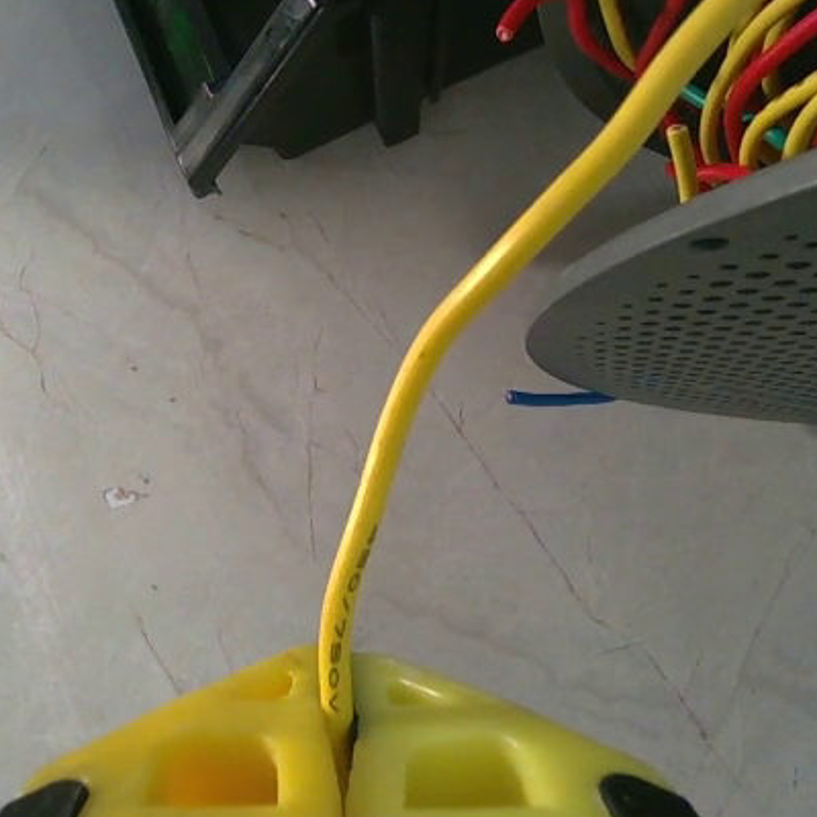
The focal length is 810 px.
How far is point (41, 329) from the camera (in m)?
0.224
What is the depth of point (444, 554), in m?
0.208
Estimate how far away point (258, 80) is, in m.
0.166
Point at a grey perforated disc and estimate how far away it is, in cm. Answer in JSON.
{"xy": [815, 291], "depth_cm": 8.9}
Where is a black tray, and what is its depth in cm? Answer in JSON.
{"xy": [289, 21], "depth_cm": 15.3}
